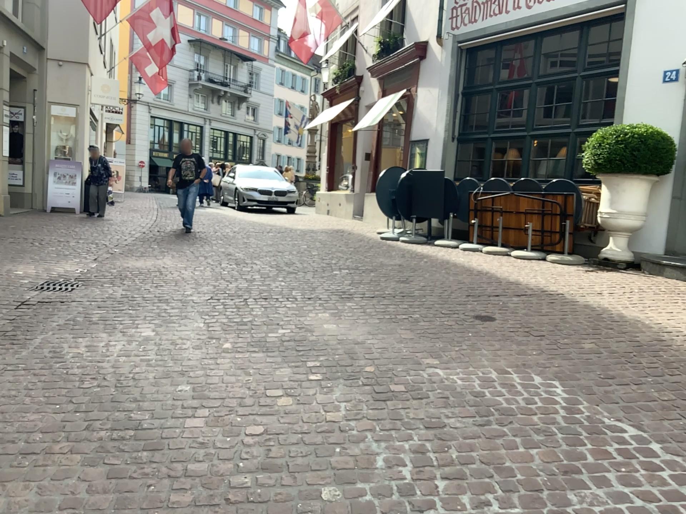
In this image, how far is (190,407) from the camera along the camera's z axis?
9.59ft

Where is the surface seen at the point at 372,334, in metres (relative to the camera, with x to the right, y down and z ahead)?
(0.25, 0.56, 4.14)

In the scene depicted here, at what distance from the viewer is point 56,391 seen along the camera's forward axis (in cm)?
307

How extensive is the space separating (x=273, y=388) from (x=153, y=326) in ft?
4.87

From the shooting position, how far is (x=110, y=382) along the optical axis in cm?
320

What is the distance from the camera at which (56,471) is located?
7.67 ft

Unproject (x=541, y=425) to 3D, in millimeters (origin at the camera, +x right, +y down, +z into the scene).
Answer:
(980, 810, 2760)

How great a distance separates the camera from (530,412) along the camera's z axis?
114 inches

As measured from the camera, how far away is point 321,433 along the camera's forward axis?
266cm

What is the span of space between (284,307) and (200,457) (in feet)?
7.83

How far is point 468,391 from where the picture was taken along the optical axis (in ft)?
10.3

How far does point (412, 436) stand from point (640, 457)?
0.98 metres

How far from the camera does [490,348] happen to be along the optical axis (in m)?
3.88

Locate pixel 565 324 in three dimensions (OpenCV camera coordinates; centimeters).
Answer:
(178, 52, 447)

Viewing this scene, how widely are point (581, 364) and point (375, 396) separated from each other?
142cm

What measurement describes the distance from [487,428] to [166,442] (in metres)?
1.49

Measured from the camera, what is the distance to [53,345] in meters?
3.77
